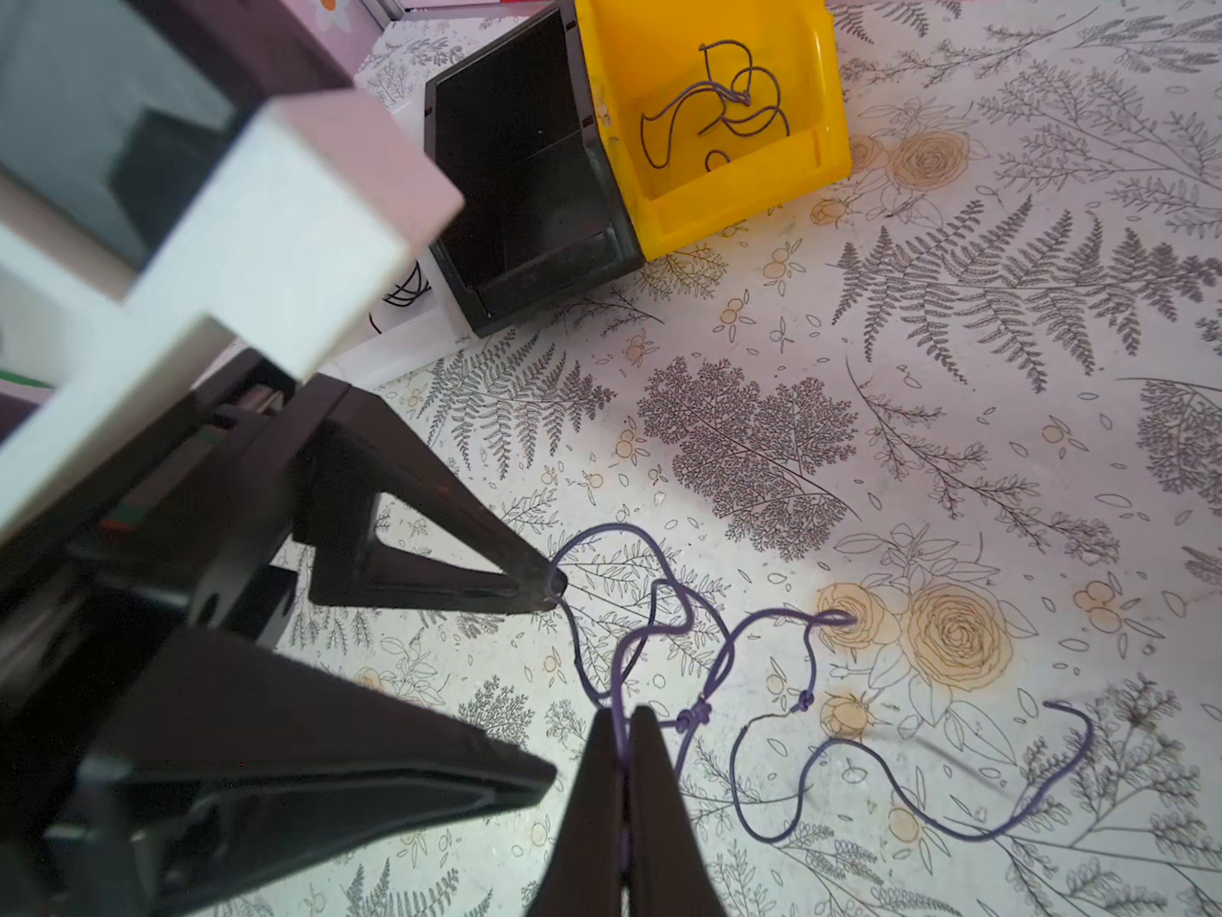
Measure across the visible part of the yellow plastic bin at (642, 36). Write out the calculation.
Physical size ≈ 12.4 cm
Edges: (599, 133), (839, 83)
Apparent size = √((839 − 599)² + (133 − 83)²) = 245 px
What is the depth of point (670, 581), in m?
0.26
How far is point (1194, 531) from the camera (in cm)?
19.6
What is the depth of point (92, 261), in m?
0.06
